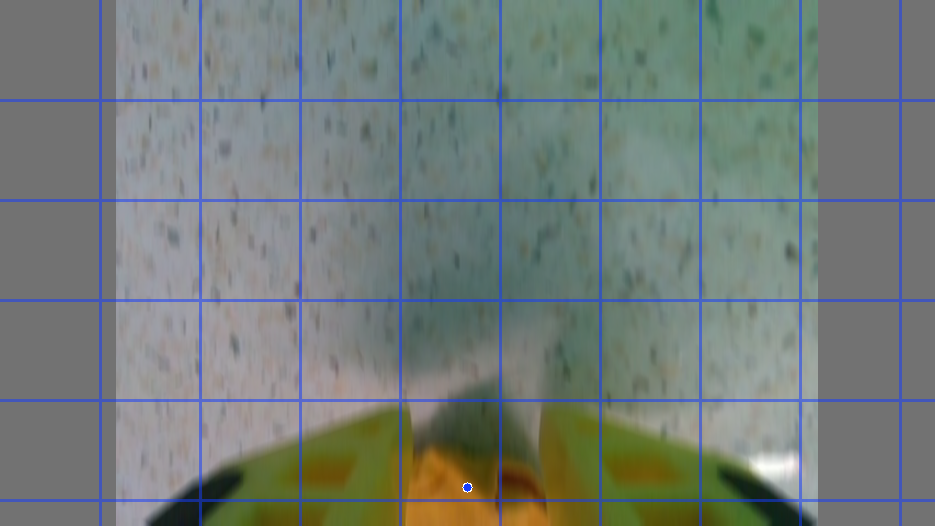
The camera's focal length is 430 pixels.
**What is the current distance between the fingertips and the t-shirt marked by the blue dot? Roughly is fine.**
2 cm.

